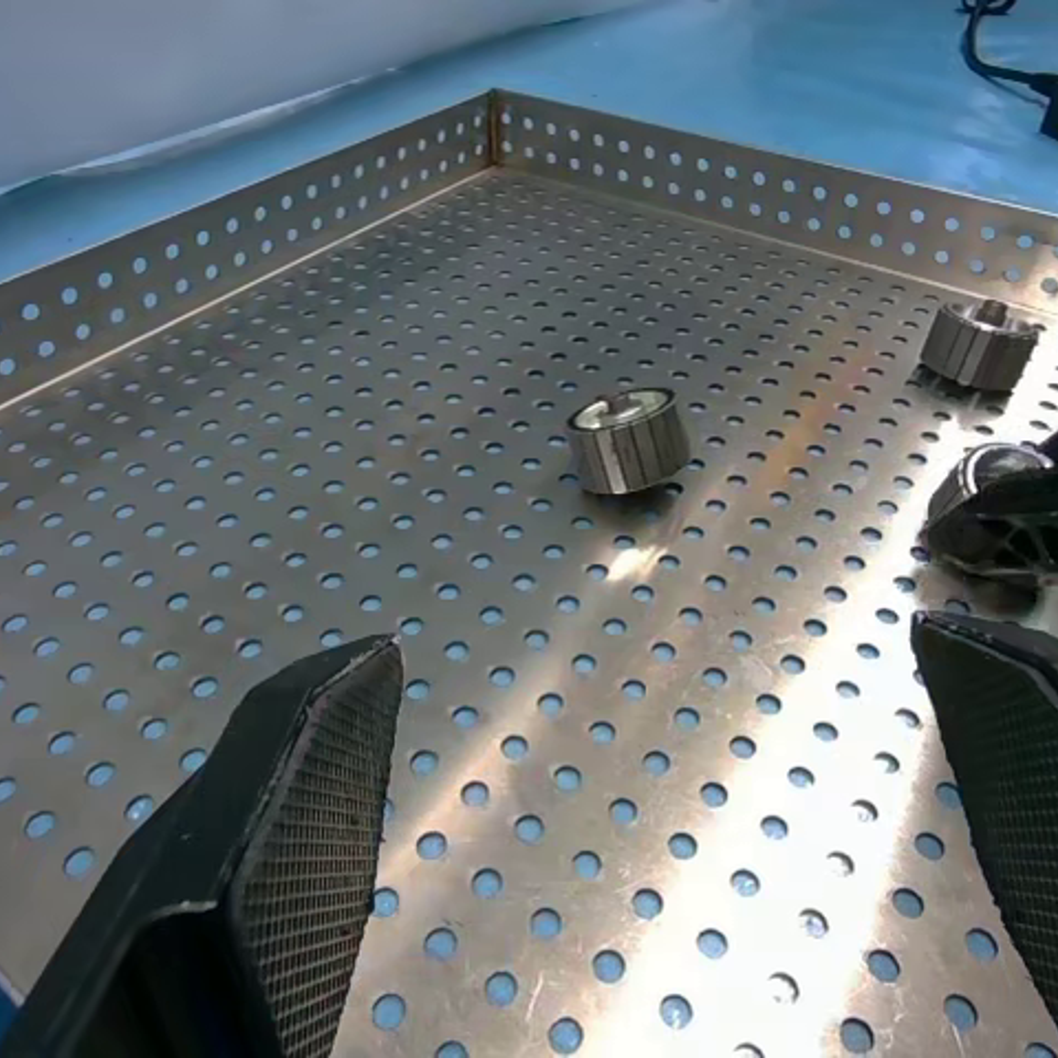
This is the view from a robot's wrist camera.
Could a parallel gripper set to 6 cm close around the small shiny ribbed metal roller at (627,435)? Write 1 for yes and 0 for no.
1
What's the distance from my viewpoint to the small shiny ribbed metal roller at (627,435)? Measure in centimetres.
25.3 cm
